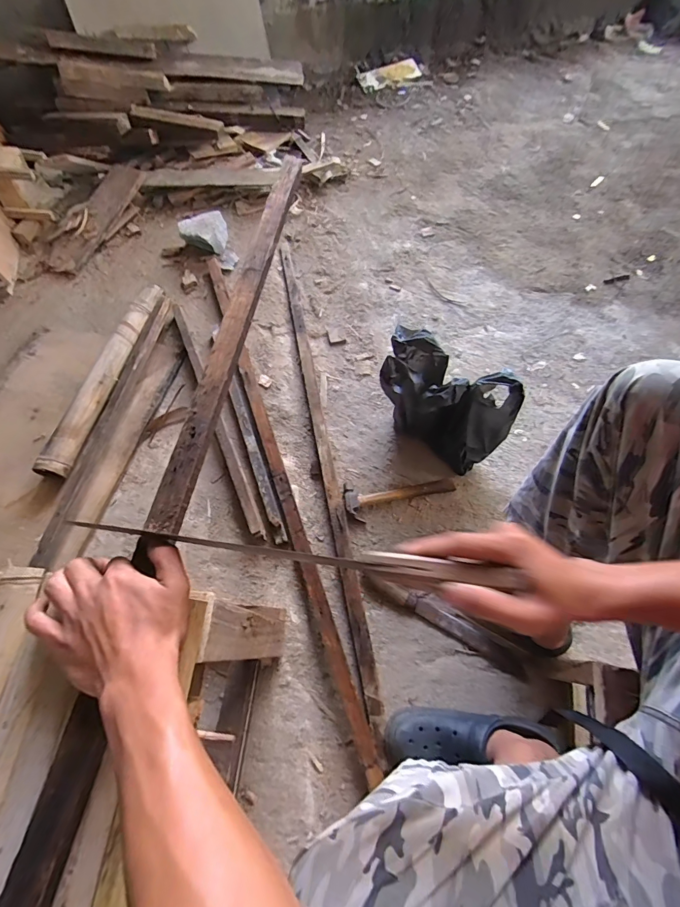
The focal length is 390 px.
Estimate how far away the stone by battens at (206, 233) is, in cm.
114.8
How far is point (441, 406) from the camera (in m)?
0.753
